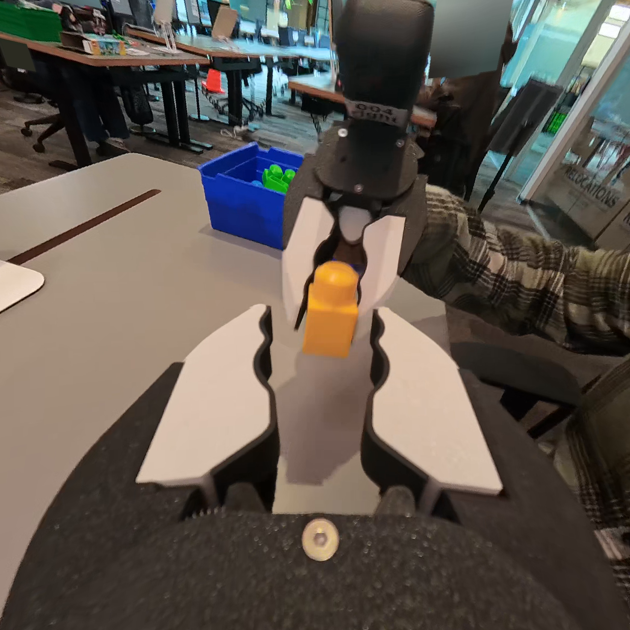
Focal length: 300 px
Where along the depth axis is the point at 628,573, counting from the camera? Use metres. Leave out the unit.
0.23
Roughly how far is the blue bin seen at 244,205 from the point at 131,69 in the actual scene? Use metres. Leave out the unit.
2.37
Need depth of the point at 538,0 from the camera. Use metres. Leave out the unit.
4.41
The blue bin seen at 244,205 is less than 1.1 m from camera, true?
yes
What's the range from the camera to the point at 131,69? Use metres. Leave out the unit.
2.09
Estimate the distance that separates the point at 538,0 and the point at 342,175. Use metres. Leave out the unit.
6.78
